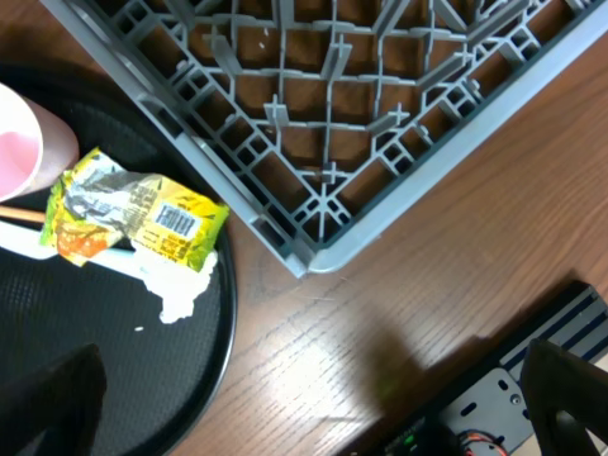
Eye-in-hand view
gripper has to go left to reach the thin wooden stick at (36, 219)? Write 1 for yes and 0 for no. 1
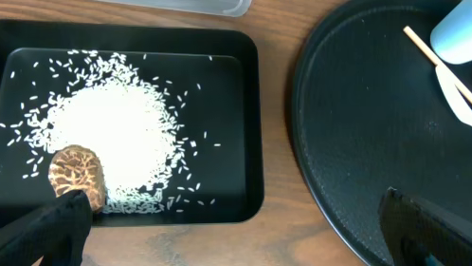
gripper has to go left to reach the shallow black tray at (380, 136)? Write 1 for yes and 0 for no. 0
